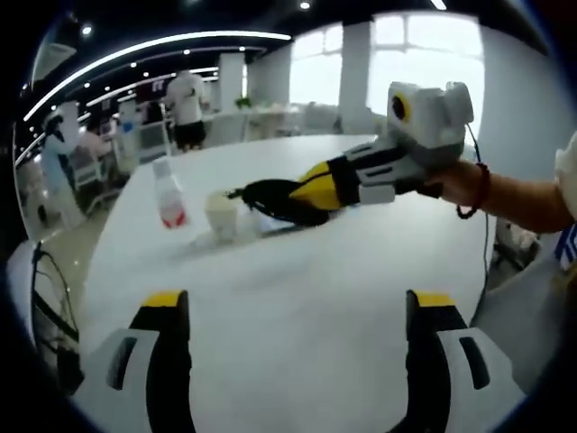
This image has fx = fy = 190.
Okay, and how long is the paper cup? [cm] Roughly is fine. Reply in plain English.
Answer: Somewhere around 9 centimetres.
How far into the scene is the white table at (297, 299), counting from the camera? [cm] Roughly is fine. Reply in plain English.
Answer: It's 25 centimetres away.
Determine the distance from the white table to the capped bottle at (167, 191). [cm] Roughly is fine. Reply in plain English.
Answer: approx 25 centimetres
